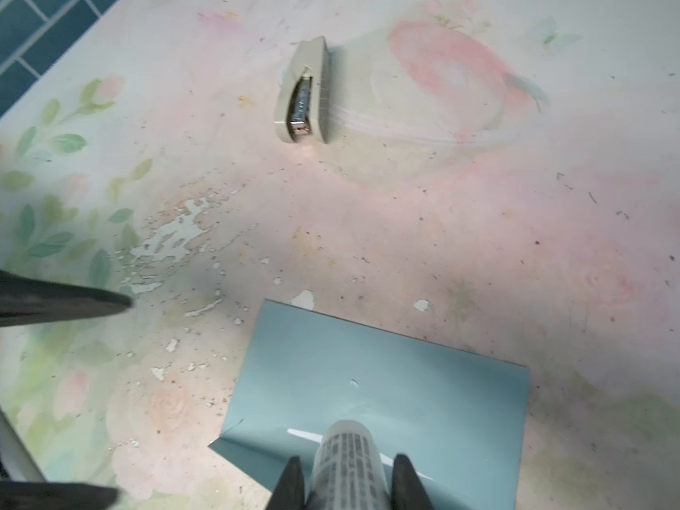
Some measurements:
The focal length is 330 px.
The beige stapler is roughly 5 centimetres across.
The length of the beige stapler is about 10 centimetres.
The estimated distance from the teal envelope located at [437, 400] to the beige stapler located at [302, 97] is 29 centimetres.
